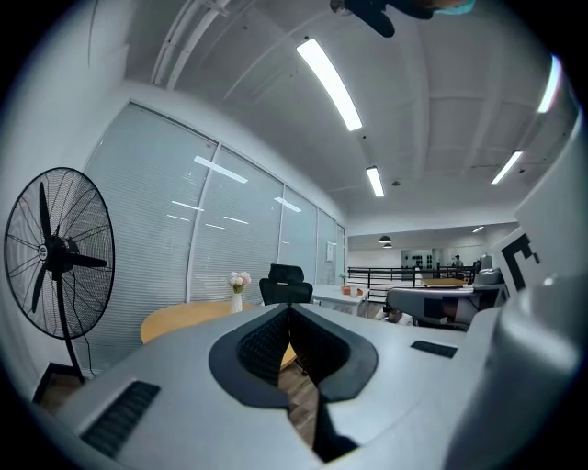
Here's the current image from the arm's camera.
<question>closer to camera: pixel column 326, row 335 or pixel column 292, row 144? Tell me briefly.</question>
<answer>It looks like pixel column 326, row 335 is nearer.</answer>
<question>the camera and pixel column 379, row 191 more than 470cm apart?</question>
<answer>No</answer>
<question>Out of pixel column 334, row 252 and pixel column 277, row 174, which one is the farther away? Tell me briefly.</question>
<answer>Pixel column 334, row 252 is the more distant one.</answer>
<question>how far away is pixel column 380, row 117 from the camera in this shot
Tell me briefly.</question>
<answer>Estimated at 187cm.</answer>
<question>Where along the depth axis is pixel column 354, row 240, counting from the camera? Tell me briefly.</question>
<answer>Roughly 502cm.</answer>
